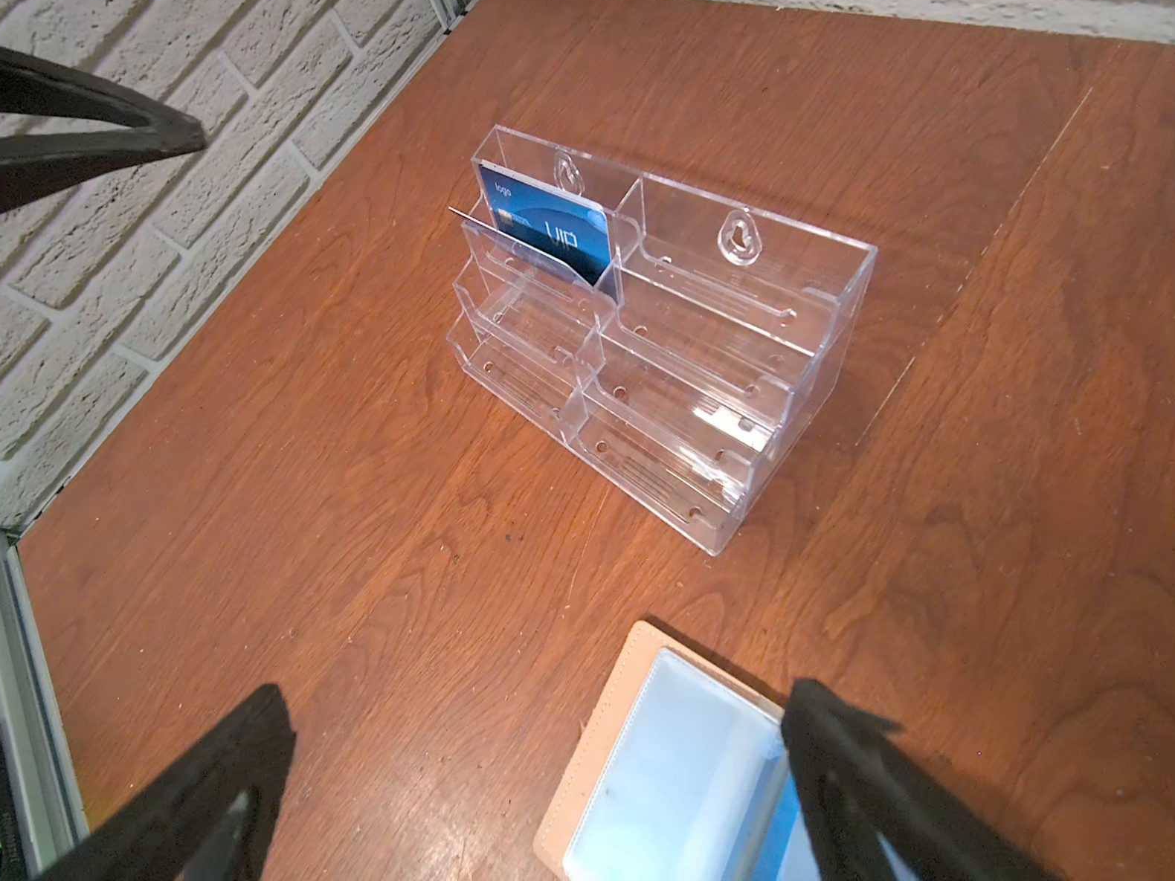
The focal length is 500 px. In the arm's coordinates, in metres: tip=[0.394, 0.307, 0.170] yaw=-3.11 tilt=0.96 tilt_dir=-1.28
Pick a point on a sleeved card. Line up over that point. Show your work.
Sleeved card: at (781, 821)
Spot straight below the gripper: (658, 698)
Gap right in the image ≈ 0.042 m
Gap up in the image ≈ -0.036 m
Image right, in the arm's axes = (cos(yaw), sin(yaw)) = (cos(-3.11), sin(-3.11)) = (-1.000, -0.032)
Image up, in the arm's axes = (-sin(yaw), cos(yaw)) = (0.032, -1.000)
Move = gap right × image right + gap up × image up = 0.042 × (-1.000, -0.032) + (-0.036) × (0.032, -1.000) = (-0.043, 0.035) m
Goal = tip + move = (0.394, 0.307) + (-0.043, 0.035) = (0.351, 0.342) m
Length of the move = √((-0.043)² + 0.035²) = 0.055 m
Lined up already (within 0.02 m)? 0.055 ≥ 0.02, so no
